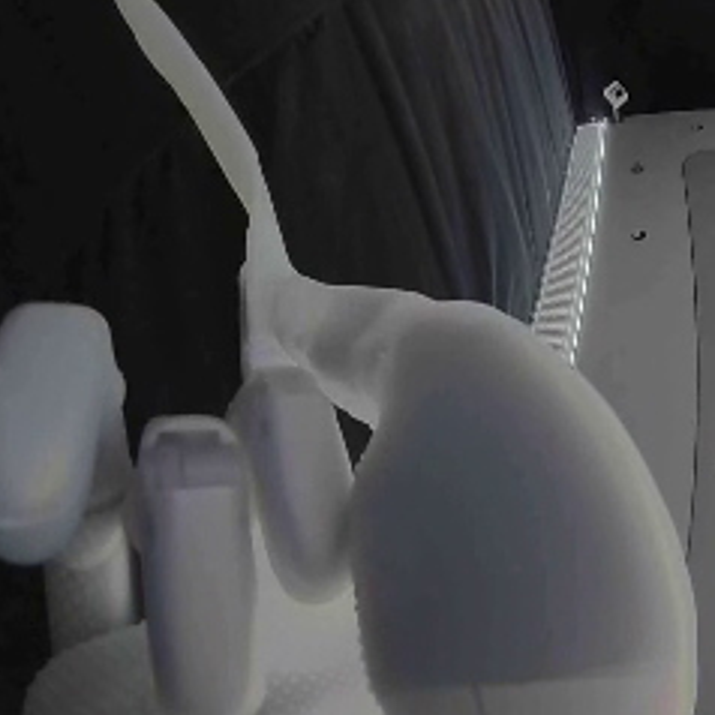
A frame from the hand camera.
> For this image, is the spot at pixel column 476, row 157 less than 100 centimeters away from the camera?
No
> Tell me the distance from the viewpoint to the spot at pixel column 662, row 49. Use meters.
~1.98 meters
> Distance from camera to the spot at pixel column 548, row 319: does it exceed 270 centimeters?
No
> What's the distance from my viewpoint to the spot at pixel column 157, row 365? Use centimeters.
~52 centimeters
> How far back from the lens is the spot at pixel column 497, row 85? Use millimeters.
~1396 millimeters
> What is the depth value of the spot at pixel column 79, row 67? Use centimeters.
~39 centimeters
